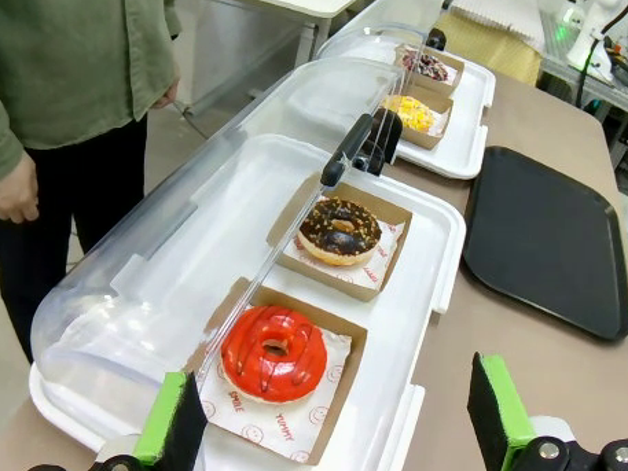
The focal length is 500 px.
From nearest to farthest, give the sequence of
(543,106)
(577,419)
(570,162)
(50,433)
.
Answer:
(50,433) → (577,419) → (570,162) → (543,106)

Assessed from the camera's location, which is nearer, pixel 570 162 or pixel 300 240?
pixel 300 240

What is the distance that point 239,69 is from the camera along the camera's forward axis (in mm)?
2474

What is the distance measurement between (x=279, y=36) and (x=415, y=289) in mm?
2499

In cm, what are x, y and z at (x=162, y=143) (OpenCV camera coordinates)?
(-65.1, -39.7, 205.7)

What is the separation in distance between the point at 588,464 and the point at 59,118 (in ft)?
2.166

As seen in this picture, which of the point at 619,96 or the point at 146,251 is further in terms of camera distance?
the point at 619,96

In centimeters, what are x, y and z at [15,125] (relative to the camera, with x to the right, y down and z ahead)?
(-38.2, -14.0, 55.0)

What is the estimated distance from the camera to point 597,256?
65.6 centimetres

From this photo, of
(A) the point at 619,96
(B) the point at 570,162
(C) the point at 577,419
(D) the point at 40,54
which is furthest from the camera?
(A) the point at 619,96

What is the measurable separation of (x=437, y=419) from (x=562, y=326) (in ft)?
0.738

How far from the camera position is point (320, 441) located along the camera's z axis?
38.3 cm

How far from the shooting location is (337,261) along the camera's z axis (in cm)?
52.6

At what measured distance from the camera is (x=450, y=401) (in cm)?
45.1

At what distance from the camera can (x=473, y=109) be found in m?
0.879

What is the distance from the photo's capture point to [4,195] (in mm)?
499

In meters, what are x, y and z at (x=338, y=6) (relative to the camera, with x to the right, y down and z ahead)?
(0.067, -0.588, 1.188)

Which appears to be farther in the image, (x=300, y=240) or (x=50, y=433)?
(x=300, y=240)

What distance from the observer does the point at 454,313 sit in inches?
20.95

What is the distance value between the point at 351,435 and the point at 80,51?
20.86 inches

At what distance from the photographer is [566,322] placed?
55.1 centimetres

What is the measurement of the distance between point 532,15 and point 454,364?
1.886 meters

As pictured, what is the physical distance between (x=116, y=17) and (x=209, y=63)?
1.716m
